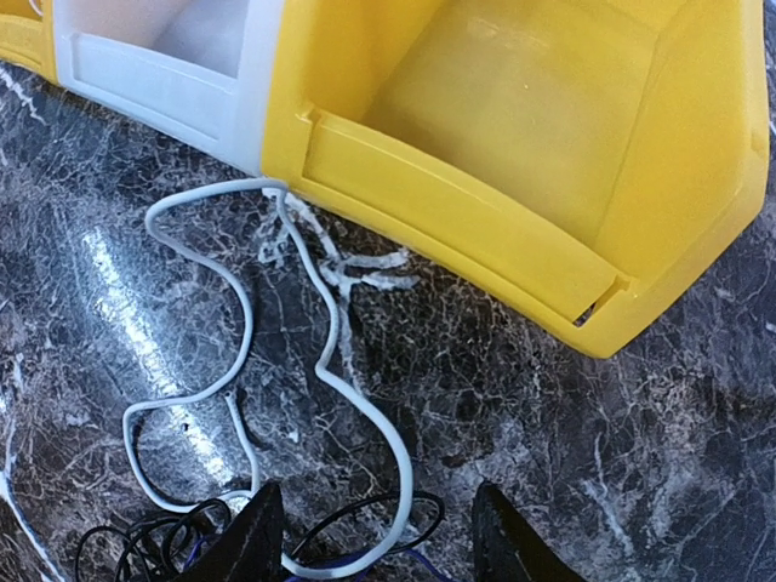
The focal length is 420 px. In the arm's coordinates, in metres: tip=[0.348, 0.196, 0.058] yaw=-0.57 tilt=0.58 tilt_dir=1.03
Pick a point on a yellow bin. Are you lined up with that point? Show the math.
Yellow bin: pixel (566, 150)
Spot straight below the gripper: (381, 457)
Gap right in the picture ≈ 0.074 m
Gap up in the picture ≈ 0.111 m
Picture right, in the arm's axes = (cos(yaw), sin(yaw)) = (cos(-0.57), sin(-0.57)) = (0.842, -0.540)
Picture up, in the arm's axes = (-sin(yaw), cos(yaw)) = (0.540, 0.842)
Move = gap right × picture right + gap up × picture up = 0.074 × (0.842, -0.540) + 0.111 × (0.540, 0.842) = (0.122, 0.054) m
Goal = tip + move = (0.348, 0.196) + (0.122, 0.054) = (0.470, 0.250) m
Length of the move = √(0.122² + 0.054²) = 0.133 m
Lined up (within 0.02 m)? 0.133 ≥ 0.02, so no
